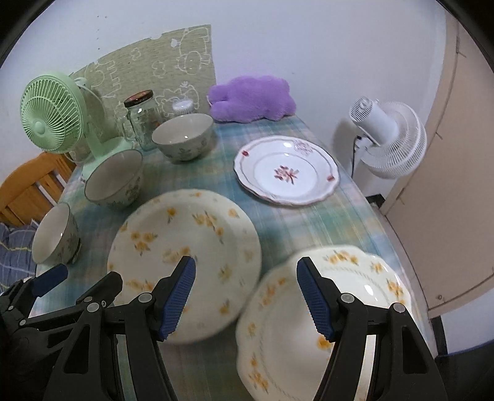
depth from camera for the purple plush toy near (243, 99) 16.1 inches
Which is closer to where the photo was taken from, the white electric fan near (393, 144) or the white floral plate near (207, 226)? The white floral plate
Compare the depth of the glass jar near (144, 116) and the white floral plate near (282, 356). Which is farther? The glass jar
